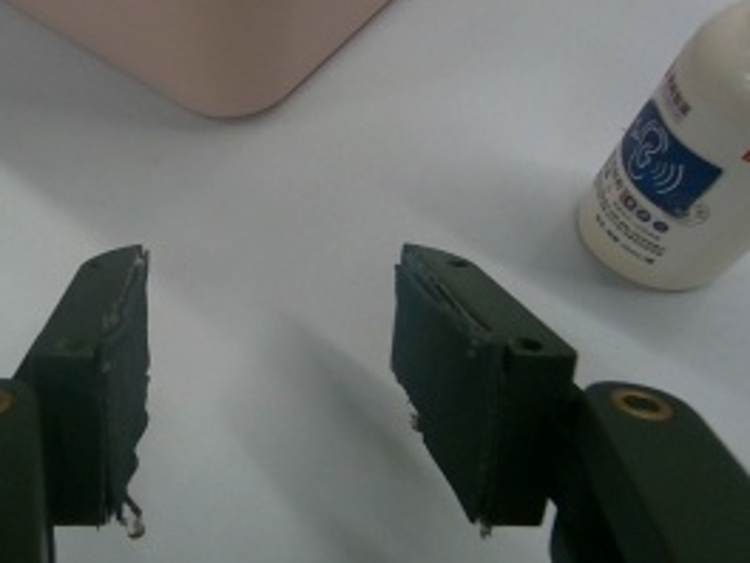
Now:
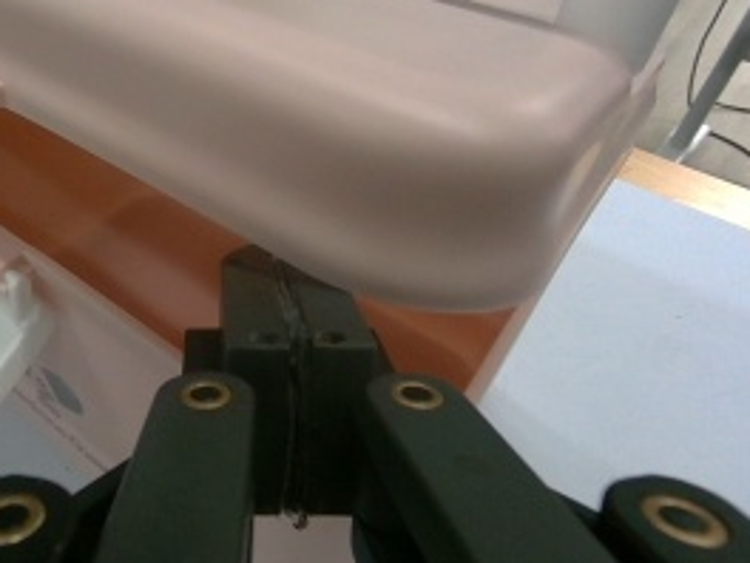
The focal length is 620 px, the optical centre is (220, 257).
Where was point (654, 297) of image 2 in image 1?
out of view
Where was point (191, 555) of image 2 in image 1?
on the gripper
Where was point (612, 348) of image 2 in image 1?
out of view
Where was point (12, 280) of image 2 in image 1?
out of view
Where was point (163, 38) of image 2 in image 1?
out of view
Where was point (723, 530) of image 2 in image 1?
on the gripper
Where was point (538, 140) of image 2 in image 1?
out of view
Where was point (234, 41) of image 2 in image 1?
out of view
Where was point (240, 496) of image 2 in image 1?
on the gripper
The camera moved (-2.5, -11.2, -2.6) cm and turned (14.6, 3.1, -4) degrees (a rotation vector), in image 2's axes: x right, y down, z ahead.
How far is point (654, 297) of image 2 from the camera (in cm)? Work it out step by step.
Same point in image 1: out of view, so can't triangulate
Depth by eye ≈ 30.1 cm
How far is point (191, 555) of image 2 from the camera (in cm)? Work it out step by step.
Same point in image 1: it moves with the camera, so can't triangulate
Depth by eye ≈ 4.9 cm
